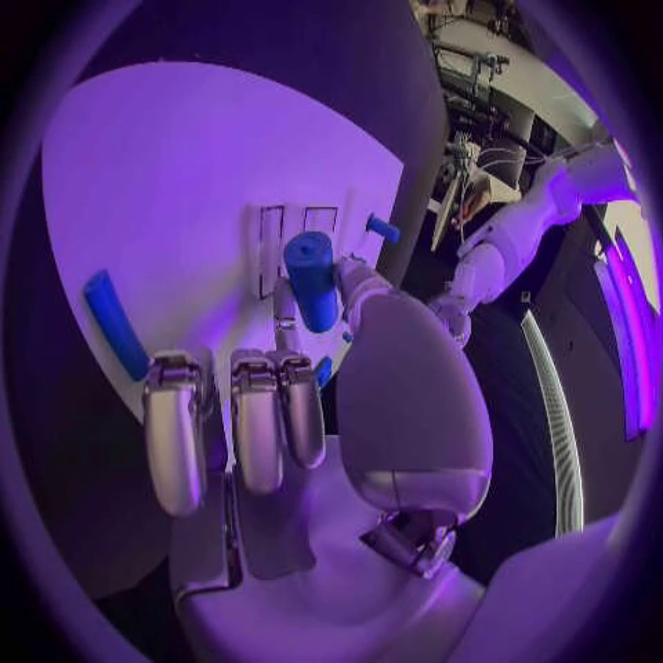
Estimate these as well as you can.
Give me the range from the camera to point (x=245, y=241). Give it in meters.
Answer: ~0.113 m
What's the z-distance of point (x=433, y=167) from the camera, in meters?
Answer: ~0.414 m
i need the depth for point (x=254, y=340)
Give it in meters.
Answer: ~0.165 m
Determine the distance from point (x=245, y=241) to point (x=457, y=185). Give it in meters.
Answer: ~1.679 m
Not the pixel distance, the real one: how far is point (x=433, y=167) from point (x=192, y=232), in meters?
Answer: ~0.606 m
As seen in the photo, which lies farther from the camera: point (x=457, y=185) or point (x=192, y=232)?
Answer: point (x=457, y=185)
What distance is there between point (x=322, y=130) and point (x=254, y=340), in meters?
Answer: ~0.156 m
Check whether the distance from the camera to point (x=377, y=220) is below 0.13 m. True or false?
Answer: false
